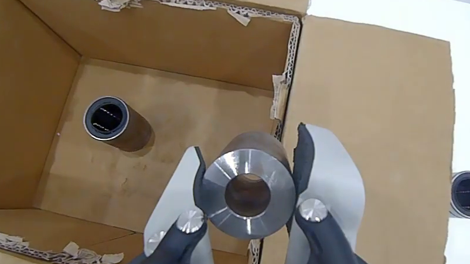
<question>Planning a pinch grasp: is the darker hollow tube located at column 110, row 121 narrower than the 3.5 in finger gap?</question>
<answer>yes</answer>
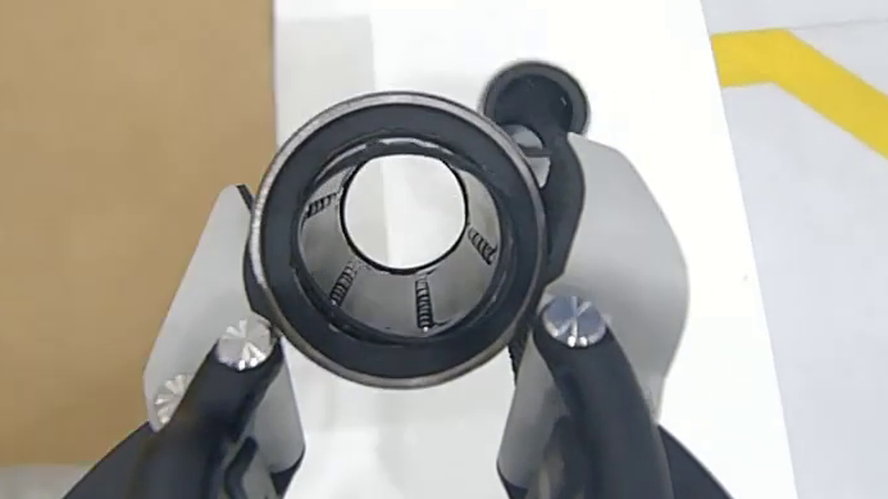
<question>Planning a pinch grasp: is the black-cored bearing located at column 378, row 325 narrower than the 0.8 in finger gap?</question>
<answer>no</answer>
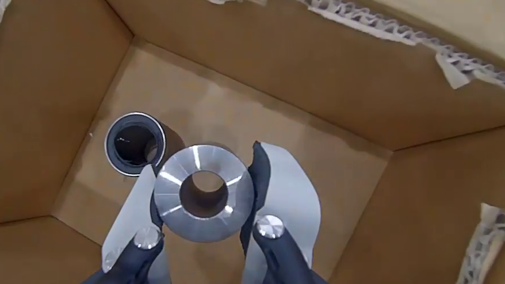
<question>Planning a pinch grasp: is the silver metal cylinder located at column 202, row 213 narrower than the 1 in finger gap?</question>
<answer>no</answer>
